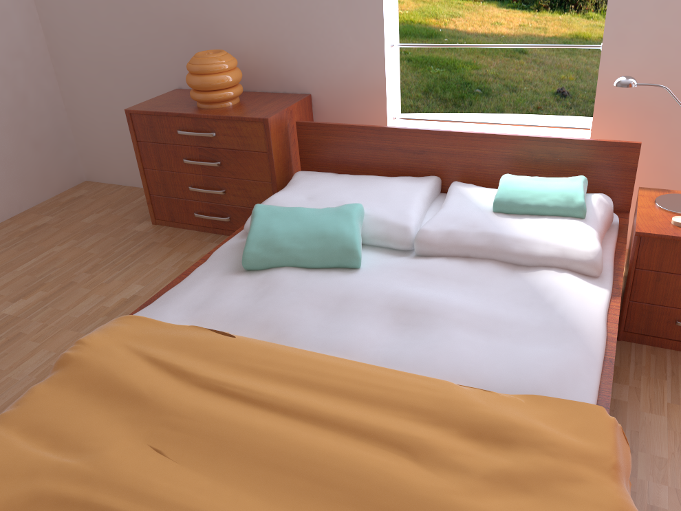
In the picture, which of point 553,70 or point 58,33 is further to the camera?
point 553,70

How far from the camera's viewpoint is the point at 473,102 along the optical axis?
471cm

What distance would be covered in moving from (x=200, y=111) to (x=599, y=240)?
1815mm

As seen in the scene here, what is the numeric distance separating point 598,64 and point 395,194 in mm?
2692

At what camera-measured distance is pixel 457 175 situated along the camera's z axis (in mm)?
2566

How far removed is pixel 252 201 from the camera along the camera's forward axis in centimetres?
290

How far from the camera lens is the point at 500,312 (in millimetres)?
1795

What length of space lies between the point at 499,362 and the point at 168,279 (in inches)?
64.7

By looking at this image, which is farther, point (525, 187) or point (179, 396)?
point (525, 187)

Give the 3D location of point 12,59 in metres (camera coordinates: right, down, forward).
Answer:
(-1.80, -1.08, 3.35)

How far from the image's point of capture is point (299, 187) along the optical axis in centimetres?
251

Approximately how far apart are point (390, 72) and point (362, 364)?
5.49 feet

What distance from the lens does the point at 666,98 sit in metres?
2.34

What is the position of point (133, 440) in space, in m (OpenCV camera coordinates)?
(-0.48, 0.43, 1.41)

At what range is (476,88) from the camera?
465cm

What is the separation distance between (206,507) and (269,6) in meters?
2.32

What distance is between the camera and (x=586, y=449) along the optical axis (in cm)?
127

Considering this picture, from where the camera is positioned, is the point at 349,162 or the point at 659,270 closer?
the point at 659,270

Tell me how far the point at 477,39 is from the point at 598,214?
109 inches

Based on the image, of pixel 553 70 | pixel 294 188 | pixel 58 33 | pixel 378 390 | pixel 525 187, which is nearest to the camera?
pixel 378 390

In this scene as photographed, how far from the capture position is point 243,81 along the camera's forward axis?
10.1 feet

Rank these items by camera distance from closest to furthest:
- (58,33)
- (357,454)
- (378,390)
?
(357,454) < (378,390) < (58,33)

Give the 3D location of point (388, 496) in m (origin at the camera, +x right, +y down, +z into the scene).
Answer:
(0.10, 0.48, 1.21)
